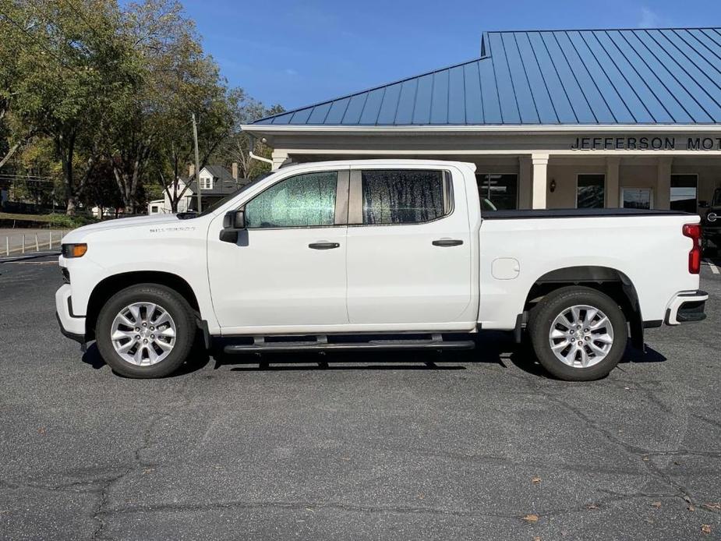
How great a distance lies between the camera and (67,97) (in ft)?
90.6

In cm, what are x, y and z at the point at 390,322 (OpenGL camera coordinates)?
(27, -46, -567)

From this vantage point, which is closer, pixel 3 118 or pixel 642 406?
pixel 642 406

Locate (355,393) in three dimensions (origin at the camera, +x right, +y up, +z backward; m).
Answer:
(-0.05, -1.02, -5.37)

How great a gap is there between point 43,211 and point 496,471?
71.1 metres

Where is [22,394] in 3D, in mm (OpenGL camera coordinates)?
(-2831, -1034, -5387)

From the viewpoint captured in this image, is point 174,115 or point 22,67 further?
point 174,115

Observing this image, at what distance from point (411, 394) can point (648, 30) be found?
20.0 metres

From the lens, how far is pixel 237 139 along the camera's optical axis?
73.9 meters

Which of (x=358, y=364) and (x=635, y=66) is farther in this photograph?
(x=635, y=66)

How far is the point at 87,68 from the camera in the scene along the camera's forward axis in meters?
28.7

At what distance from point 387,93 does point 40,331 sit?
463 inches

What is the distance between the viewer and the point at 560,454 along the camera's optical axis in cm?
406

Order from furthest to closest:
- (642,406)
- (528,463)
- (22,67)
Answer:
(22,67), (642,406), (528,463)

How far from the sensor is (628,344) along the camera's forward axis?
721 cm

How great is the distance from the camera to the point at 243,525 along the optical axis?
3.18 metres

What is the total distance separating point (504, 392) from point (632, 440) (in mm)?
1272

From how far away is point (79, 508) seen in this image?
336 cm

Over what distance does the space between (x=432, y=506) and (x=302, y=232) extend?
2.87 m

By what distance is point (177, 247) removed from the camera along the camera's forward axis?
558 centimetres

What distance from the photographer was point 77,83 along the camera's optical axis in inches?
1088

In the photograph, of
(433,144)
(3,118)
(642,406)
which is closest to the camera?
(642,406)

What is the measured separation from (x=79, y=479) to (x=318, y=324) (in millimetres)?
2423
